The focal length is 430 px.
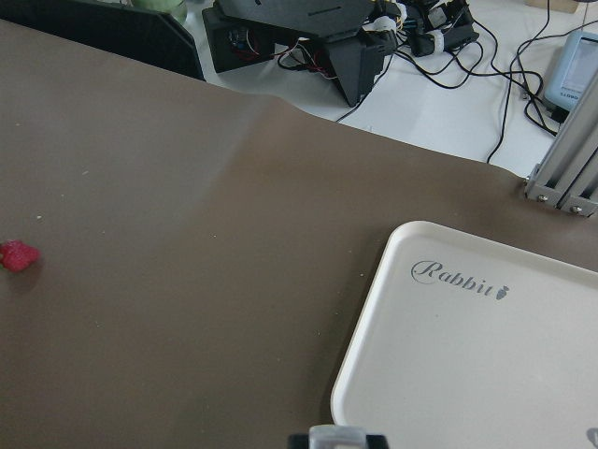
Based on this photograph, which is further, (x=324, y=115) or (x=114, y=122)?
(x=324, y=115)

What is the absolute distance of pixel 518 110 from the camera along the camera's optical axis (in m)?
0.689

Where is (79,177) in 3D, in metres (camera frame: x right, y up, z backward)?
(-0.257, 0.054, -0.504)

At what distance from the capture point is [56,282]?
425 millimetres

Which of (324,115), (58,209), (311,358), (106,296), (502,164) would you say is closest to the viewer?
(311,358)

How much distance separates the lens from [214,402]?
35.4cm

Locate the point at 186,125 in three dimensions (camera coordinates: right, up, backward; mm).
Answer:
(-144, 123, -547)

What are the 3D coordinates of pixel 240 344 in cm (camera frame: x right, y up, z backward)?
(-5.2, -10.7, -38.1)

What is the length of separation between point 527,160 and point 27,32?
803 millimetres

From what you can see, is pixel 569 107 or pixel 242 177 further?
pixel 569 107

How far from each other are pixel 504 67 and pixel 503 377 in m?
0.595

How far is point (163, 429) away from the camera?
1.126 ft

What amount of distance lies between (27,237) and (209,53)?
19.60 inches

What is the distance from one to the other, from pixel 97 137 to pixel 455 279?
0.453m

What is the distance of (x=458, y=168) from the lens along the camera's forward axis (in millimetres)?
483

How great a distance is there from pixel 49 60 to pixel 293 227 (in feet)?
1.593

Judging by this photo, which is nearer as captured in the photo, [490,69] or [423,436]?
[423,436]

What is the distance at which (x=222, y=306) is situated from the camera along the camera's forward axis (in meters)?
0.403

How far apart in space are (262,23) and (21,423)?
1.869 ft

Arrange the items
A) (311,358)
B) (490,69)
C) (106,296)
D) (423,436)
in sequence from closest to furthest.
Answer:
(423,436), (311,358), (106,296), (490,69)

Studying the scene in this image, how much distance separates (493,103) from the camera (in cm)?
70.3

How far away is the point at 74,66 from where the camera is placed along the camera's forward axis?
0.631 metres

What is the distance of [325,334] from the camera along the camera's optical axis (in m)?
0.383
